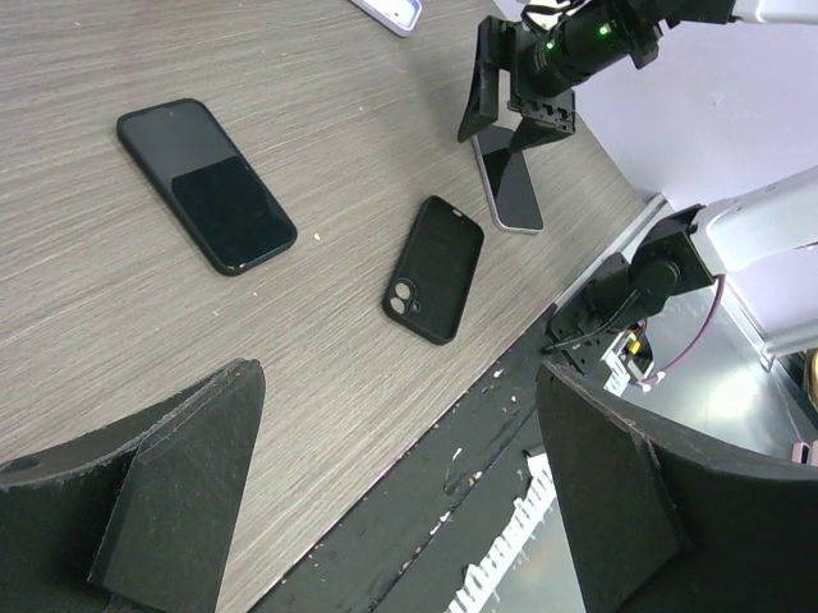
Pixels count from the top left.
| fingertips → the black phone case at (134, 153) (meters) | 0.331 |
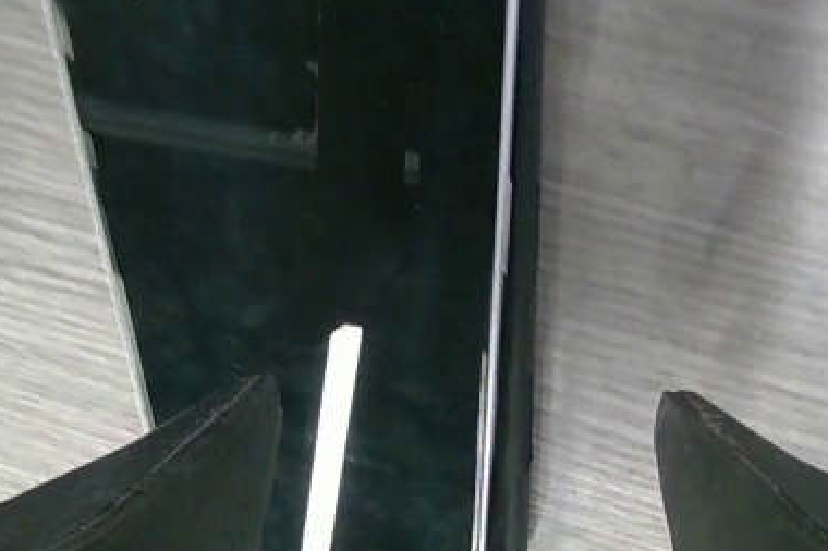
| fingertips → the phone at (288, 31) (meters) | 0.069 |
